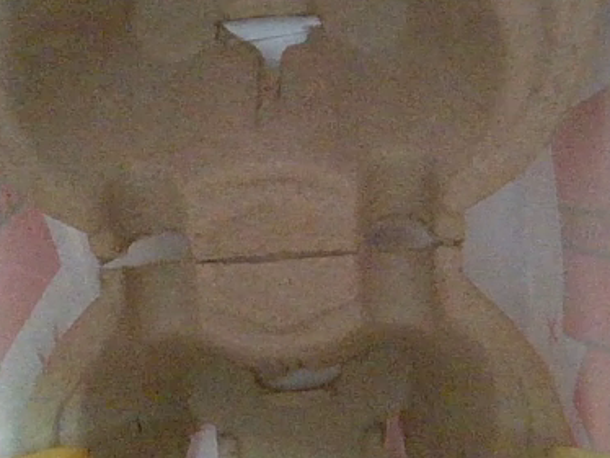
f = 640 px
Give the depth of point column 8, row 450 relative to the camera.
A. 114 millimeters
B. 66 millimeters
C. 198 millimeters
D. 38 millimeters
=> A
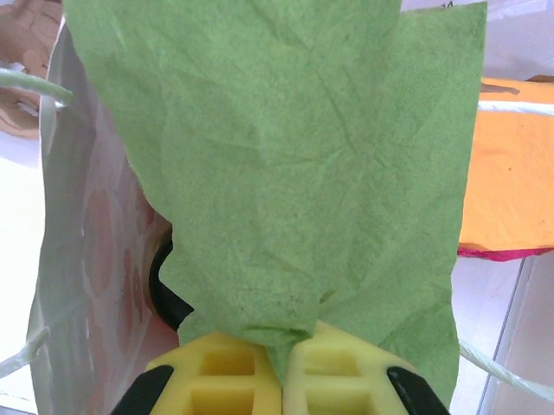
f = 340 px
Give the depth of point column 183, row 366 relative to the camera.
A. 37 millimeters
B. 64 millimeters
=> B
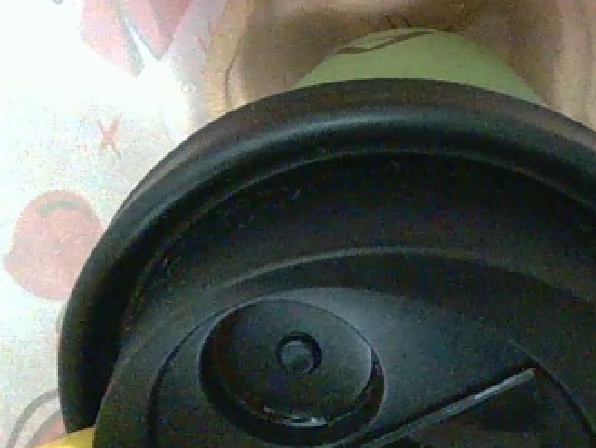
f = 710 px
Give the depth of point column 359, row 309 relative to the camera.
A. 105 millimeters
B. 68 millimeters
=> B
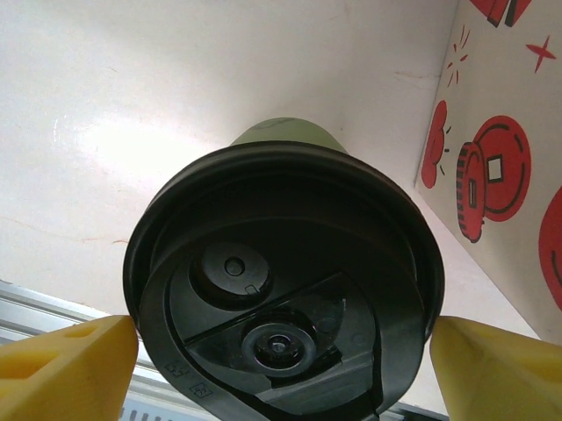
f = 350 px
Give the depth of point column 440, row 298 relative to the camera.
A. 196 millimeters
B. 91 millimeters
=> B
